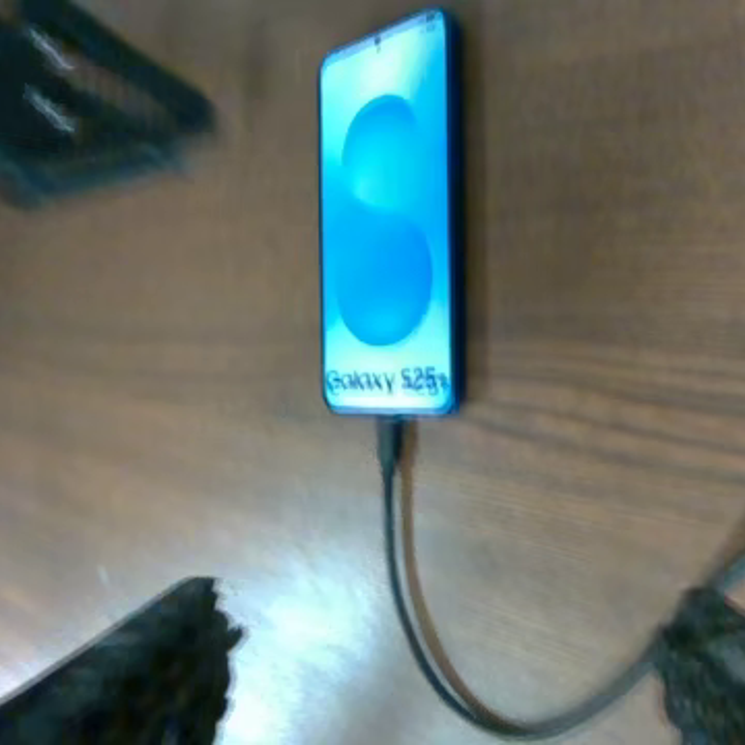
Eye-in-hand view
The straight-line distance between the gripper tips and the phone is 8.4in.
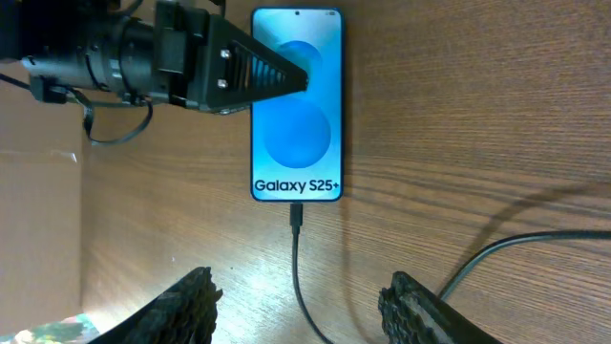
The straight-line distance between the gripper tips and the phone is 7.0in.
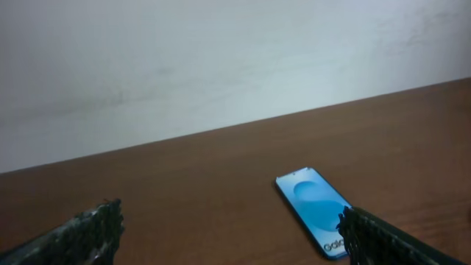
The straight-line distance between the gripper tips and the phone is 11.4in.
